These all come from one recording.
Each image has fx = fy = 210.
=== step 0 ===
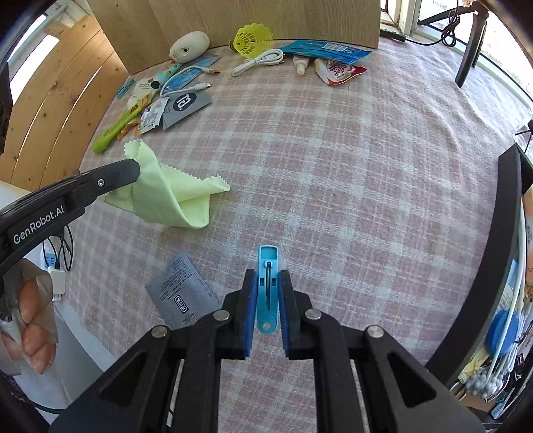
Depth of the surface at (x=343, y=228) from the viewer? 165 millimetres
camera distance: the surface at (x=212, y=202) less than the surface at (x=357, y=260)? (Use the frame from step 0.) no
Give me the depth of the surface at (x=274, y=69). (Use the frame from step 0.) 219 millimetres
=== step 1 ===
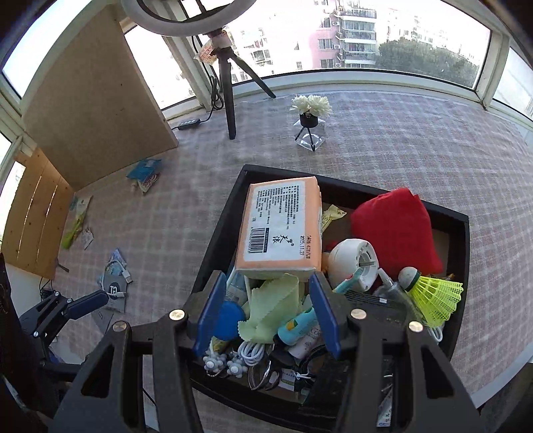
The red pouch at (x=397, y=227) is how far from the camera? 208 millimetres
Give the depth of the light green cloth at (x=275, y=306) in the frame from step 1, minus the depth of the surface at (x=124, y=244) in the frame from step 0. -34 millimetres
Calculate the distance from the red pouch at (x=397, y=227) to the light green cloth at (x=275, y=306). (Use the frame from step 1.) 165 millimetres
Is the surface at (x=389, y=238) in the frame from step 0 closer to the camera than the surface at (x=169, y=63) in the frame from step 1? yes
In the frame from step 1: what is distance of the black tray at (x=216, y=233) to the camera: 269 millimetres
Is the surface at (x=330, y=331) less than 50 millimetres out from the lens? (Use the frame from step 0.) no
